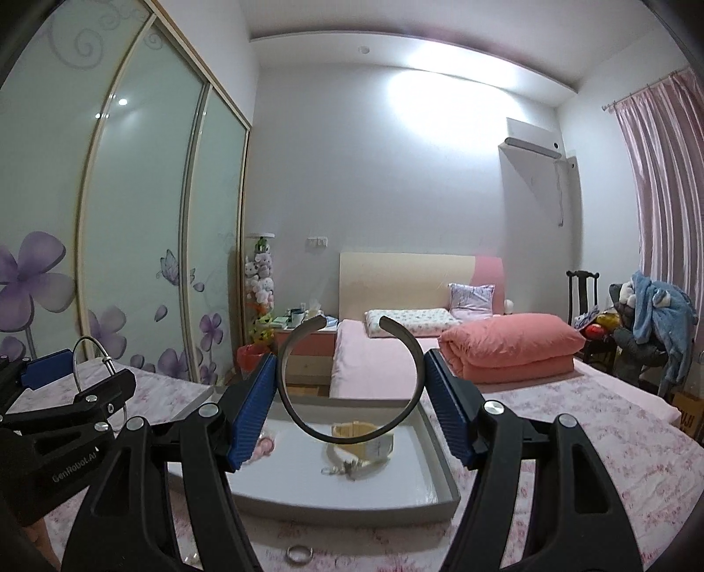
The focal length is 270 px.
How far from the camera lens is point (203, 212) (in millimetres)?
1596

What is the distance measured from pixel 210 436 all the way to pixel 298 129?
8.727 feet

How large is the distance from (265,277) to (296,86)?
1958mm

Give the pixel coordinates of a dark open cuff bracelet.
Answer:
(317, 432)

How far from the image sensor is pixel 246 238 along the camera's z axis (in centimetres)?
220.7

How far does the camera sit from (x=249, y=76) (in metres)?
1.87

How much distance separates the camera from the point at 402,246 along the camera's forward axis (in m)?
2.28

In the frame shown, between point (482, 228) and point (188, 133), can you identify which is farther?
point (482, 228)

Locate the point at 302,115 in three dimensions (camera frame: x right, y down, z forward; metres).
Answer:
(-0.464, -1.628, 2.194)

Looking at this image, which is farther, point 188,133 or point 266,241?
point 266,241

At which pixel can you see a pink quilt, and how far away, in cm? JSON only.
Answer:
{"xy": [505, 348], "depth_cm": 104.0}

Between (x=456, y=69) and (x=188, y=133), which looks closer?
(x=188, y=133)

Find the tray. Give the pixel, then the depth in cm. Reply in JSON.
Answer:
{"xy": [439, 480], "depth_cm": 22.1}

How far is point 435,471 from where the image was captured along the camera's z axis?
0.24m

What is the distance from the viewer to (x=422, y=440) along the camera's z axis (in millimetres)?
303

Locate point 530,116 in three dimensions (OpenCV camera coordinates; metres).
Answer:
(2.083, -1.971, 2.175)

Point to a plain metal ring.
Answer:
[299,553]

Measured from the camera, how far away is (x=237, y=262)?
2196 millimetres

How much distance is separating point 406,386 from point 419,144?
2098 millimetres

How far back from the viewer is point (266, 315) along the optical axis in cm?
212.9

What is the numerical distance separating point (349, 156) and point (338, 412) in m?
2.29
